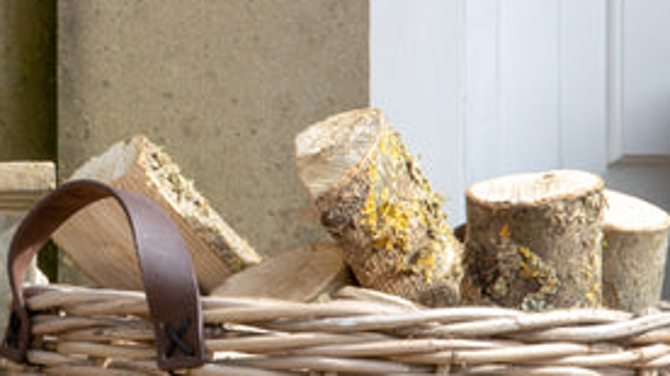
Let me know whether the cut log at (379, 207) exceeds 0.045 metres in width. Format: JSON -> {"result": true}
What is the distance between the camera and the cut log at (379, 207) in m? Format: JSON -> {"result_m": 1.92}
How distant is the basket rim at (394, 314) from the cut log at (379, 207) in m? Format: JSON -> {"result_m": 0.16}
